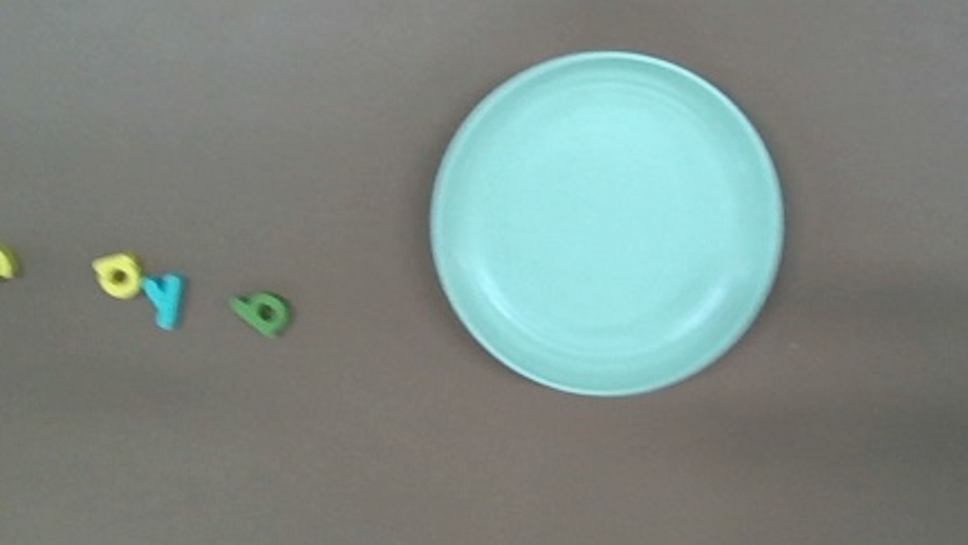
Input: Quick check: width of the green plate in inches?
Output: Roughly 7.9 inches
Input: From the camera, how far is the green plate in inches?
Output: Roughly 20.3 inches
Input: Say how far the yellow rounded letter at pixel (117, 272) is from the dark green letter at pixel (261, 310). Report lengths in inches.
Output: Roughly 3.6 inches
